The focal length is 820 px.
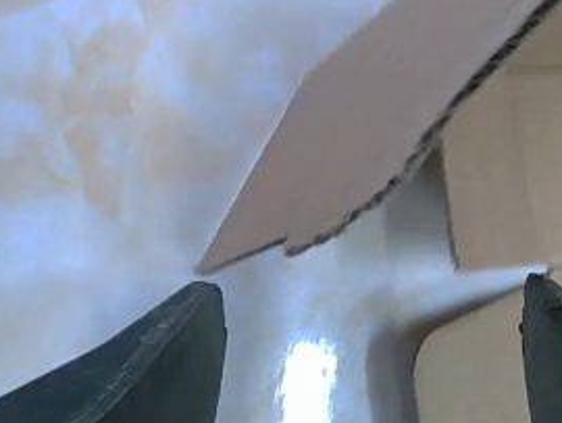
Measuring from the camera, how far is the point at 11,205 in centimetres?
17.6

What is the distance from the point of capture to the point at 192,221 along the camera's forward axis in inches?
7.45

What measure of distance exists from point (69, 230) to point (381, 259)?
0.248 ft

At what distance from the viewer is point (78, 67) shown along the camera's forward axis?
185 mm

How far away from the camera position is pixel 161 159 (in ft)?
0.62

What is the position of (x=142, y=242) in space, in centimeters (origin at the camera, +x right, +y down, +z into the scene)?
(-3.0, 0.7, 18.5)

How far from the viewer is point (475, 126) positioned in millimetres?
222

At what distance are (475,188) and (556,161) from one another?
31 mm

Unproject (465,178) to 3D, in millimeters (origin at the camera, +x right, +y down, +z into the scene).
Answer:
(50, -9, 218)

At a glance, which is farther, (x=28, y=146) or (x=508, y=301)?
(x=508, y=301)

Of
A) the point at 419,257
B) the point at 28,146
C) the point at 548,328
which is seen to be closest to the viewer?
the point at 548,328

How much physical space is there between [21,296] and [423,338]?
0.10m

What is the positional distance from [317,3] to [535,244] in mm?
90

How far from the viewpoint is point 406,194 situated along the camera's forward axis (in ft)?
0.69

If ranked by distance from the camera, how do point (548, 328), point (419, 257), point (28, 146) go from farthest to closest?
point (419, 257)
point (28, 146)
point (548, 328)

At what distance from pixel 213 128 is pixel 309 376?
63 mm

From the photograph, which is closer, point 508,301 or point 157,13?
point 157,13

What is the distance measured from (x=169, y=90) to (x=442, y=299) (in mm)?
87

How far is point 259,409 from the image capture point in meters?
0.19

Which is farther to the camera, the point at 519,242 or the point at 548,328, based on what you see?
the point at 519,242

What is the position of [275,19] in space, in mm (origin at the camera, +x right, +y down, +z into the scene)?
(-1, -48, 204)

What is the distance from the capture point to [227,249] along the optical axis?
180mm

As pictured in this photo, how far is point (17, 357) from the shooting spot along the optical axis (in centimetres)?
17.2
